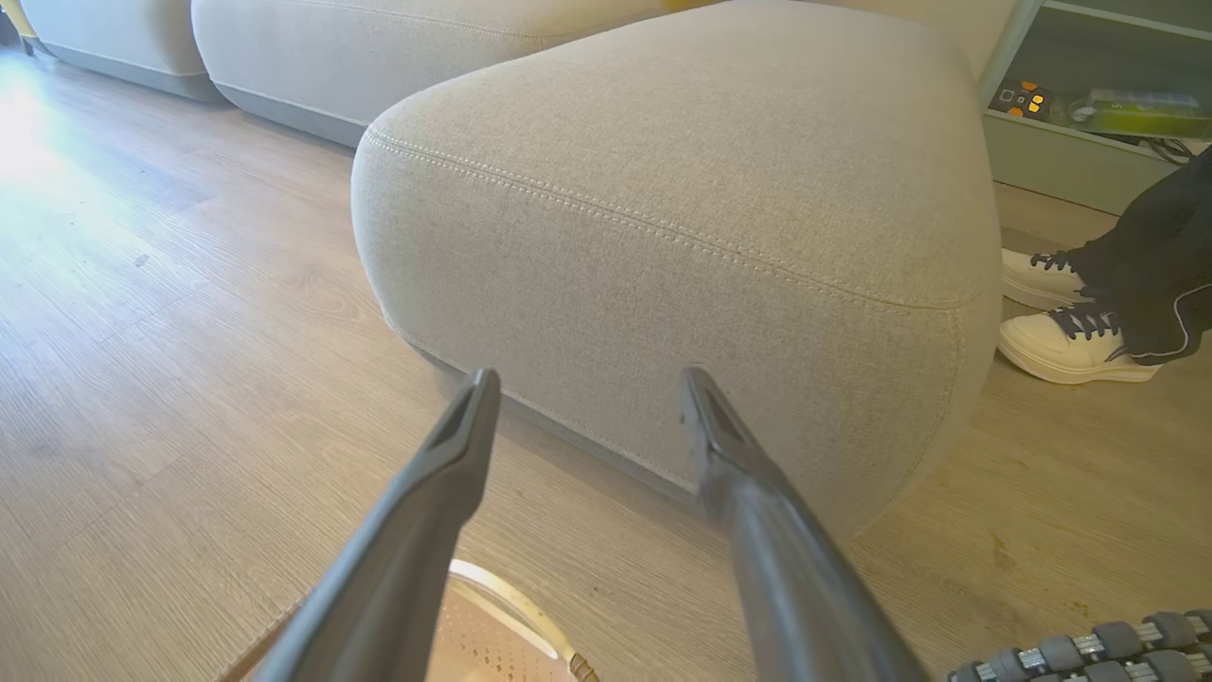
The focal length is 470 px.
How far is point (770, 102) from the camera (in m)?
0.397
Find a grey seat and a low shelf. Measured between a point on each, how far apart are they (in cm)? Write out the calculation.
Grey seat: pixel (682, 188), depth ≈ 31.8 cm
Low shelf: pixel (1090, 141), depth ≈ 108.9 cm
Gap across the image ≈ 121.9 cm
Depth gap = 108.9 − 31.8 = 77.1 cm
Distance = √(gap across the image² + depth gap²) = √(121.9² + 77.1²) = 144.2 cm
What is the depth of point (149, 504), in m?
0.480
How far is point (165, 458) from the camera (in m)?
0.519
